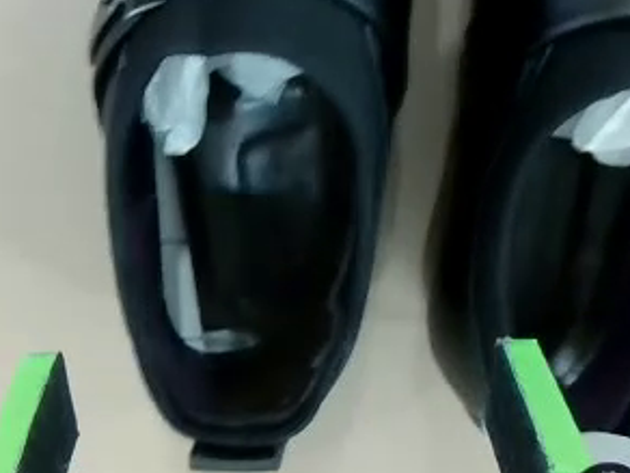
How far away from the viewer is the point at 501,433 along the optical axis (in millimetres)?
130

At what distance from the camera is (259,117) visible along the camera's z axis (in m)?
0.208

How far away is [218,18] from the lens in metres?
0.149

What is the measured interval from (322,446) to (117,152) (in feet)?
0.574

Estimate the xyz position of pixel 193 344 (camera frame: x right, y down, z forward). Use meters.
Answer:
(-0.032, 0.029, 0.205)

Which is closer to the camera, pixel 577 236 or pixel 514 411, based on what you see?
pixel 514 411

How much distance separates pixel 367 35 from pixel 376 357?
0.162 m

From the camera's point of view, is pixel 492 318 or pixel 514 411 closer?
pixel 514 411

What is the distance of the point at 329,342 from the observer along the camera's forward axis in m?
0.198

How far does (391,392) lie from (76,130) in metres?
0.152

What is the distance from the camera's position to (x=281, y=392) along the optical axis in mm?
199

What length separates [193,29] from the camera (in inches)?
5.94

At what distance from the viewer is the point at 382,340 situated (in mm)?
290

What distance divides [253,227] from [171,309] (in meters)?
0.032

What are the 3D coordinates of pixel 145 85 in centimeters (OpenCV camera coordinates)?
(-3.6, -3.2, 16.2)

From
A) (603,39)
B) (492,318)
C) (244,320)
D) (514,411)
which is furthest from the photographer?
(244,320)

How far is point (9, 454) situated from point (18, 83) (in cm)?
17.6

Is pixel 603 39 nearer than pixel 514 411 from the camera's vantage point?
No

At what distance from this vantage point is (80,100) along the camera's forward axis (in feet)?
0.826

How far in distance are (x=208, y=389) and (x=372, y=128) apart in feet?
0.271

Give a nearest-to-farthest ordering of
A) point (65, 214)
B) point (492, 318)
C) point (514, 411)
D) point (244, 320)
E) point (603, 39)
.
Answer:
point (514, 411) < point (603, 39) < point (492, 318) < point (244, 320) < point (65, 214)

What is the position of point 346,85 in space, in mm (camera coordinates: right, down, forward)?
(6, -30, 152)

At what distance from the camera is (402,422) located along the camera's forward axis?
0.999ft
